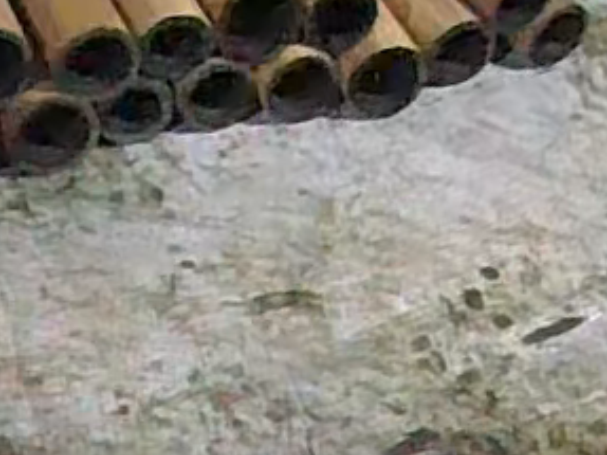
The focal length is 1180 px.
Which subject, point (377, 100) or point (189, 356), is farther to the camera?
point (377, 100)

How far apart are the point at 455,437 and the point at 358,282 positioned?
118 millimetres

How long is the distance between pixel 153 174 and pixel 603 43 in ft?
1.18

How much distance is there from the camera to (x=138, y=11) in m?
0.71

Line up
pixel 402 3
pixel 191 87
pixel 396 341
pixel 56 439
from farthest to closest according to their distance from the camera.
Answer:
1. pixel 402 3
2. pixel 191 87
3. pixel 396 341
4. pixel 56 439

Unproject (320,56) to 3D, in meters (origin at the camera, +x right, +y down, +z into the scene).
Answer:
(0.011, -0.110, 0.760)

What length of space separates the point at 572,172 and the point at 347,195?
0.497ft

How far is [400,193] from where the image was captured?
74.0cm

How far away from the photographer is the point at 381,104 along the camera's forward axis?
2.589 feet

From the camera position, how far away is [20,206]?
2.296 feet

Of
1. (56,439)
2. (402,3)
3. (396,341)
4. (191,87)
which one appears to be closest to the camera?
(56,439)

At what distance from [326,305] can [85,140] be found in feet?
0.61

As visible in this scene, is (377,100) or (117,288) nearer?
(117,288)

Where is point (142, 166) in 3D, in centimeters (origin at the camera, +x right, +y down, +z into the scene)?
(-10.1, -3.8, 73.7)

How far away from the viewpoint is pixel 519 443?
605mm

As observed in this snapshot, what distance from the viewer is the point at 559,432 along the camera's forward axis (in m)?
0.61

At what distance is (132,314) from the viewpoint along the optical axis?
64.8 cm

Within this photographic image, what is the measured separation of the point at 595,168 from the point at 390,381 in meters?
0.24

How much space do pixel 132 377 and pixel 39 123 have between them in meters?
0.19

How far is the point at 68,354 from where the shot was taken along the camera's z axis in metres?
0.62

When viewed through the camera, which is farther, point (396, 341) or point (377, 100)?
point (377, 100)

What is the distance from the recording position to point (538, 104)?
81.9 cm

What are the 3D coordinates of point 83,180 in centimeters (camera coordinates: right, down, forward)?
(-13.5, -2.9, 72.1)
